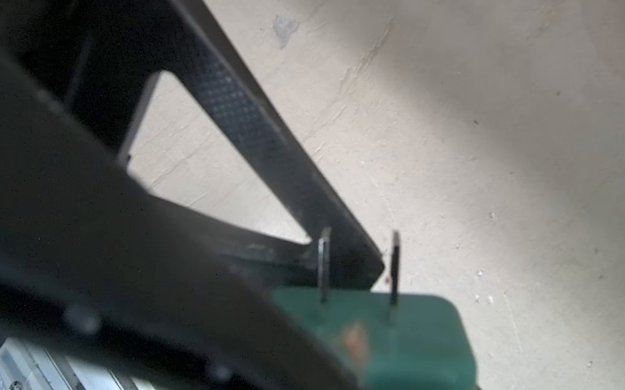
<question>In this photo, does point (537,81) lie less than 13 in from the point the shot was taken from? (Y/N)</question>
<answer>Y</answer>
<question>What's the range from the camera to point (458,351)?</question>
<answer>2.9 in</answer>
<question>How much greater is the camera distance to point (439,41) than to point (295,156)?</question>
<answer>4.9 in</answer>
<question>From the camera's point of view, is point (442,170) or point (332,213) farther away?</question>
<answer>point (442,170)</answer>
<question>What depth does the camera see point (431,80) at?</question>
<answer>8.5 in</answer>
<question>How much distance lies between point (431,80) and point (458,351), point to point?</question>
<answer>6.5 in</answer>
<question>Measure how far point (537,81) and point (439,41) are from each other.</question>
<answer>2.0 in</answer>
